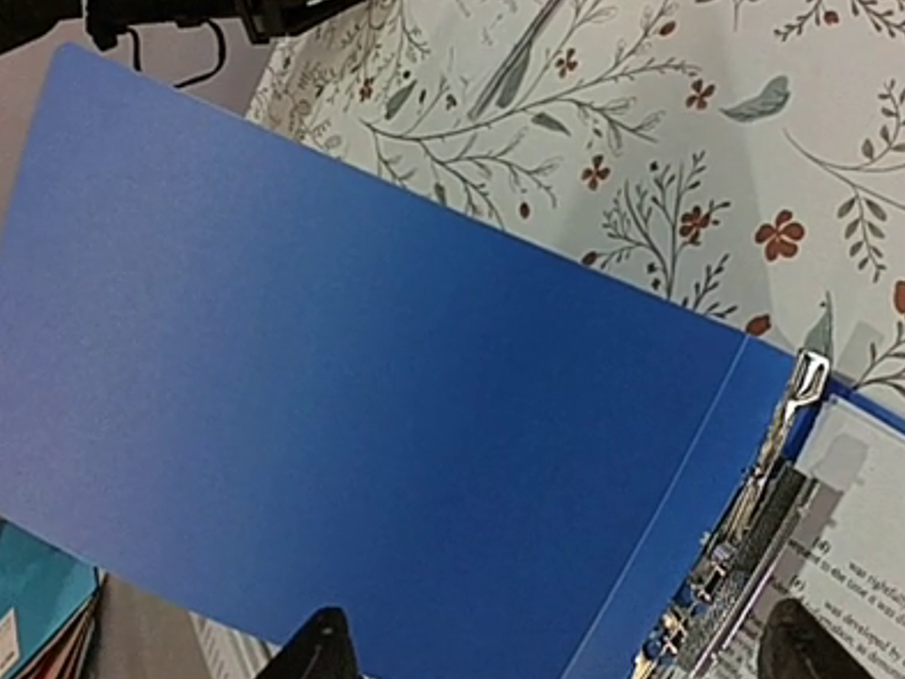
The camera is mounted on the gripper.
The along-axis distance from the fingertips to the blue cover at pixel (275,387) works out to 4.5 in.
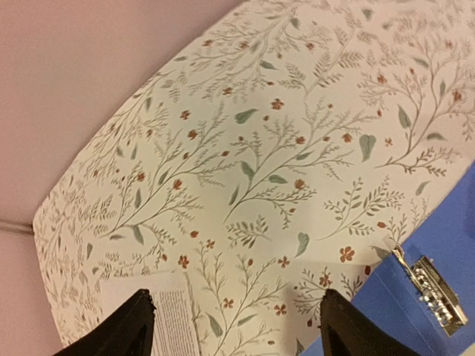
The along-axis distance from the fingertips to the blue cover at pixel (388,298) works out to 2.7 in.
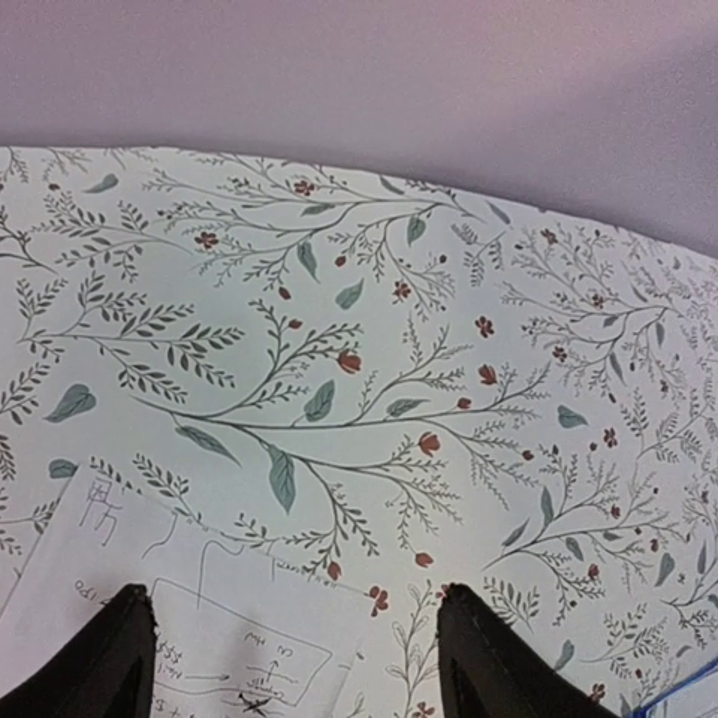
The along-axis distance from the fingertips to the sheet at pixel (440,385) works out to 9.2 in.
